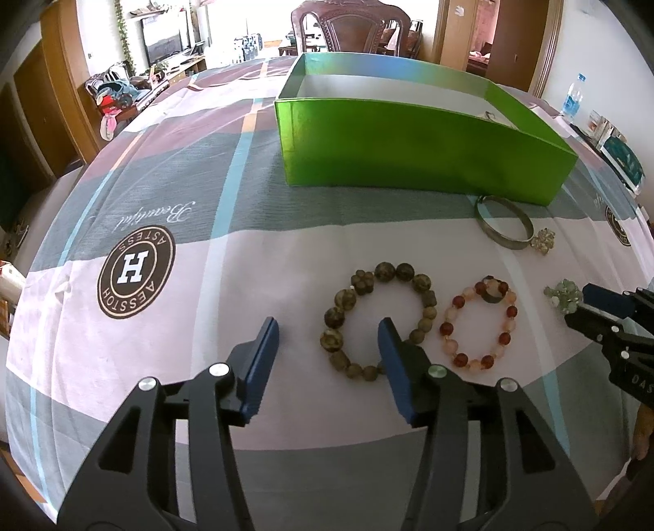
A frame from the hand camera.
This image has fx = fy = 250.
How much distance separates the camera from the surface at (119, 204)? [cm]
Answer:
about 19.0cm
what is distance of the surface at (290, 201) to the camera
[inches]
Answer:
about 7.1in
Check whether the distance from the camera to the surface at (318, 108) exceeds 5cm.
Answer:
yep
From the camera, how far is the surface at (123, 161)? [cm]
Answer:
about 24.2cm
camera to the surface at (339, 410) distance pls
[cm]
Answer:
about 10.4cm
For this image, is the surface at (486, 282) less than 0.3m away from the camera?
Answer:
yep
